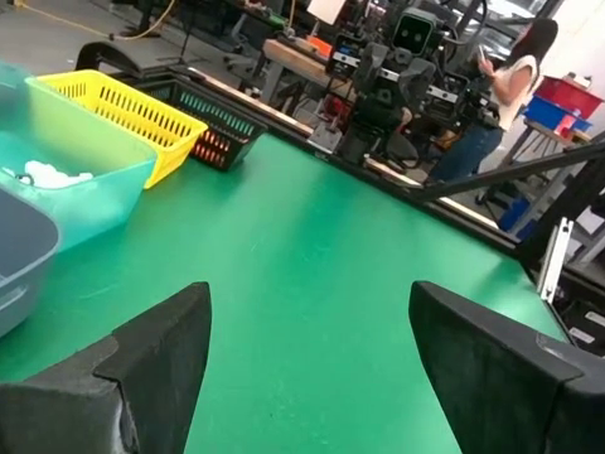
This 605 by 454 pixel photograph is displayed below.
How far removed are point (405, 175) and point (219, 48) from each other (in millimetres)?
4061

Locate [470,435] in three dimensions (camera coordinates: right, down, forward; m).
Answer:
(0.033, 0.041, 0.082)

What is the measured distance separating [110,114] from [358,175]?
17.44 inches

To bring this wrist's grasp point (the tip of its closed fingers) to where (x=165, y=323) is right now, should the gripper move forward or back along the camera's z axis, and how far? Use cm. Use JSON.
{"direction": "back", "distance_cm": 3.3}

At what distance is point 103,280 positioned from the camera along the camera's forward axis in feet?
0.96

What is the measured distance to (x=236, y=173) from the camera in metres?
0.55

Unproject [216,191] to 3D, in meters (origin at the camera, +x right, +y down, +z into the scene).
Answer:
(-0.104, -0.043, 0.486)

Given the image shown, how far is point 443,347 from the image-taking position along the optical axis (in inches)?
3.58

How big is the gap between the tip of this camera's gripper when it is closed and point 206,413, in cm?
17.5

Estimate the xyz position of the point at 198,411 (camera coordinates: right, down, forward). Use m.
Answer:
(-0.064, 0.113, 0.243)

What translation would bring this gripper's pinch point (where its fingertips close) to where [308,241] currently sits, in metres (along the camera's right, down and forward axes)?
(0.004, -0.003, 0.373)

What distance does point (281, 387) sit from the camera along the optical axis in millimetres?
288

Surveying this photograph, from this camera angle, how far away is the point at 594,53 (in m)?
4.21

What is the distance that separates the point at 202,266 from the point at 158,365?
29.6 centimetres

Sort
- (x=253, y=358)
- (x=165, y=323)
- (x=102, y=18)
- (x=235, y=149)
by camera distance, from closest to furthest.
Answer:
(x=165, y=323)
(x=253, y=358)
(x=235, y=149)
(x=102, y=18)

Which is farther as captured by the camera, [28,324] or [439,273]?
[439,273]

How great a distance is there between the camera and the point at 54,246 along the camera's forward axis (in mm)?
207

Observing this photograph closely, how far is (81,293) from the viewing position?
273mm

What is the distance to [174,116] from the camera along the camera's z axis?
0.48 metres

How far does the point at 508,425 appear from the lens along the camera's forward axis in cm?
7.1

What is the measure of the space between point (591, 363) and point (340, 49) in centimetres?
59.2

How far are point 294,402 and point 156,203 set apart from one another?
0.780 ft

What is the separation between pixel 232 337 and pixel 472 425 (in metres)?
0.24

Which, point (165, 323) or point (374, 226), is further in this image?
point (374, 226)

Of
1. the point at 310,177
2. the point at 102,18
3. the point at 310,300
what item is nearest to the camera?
the point at 310,300

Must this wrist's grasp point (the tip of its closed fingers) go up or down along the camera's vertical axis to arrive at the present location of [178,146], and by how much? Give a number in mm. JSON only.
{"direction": "up", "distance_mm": 102}

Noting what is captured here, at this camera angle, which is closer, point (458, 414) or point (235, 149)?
point (458, 414)
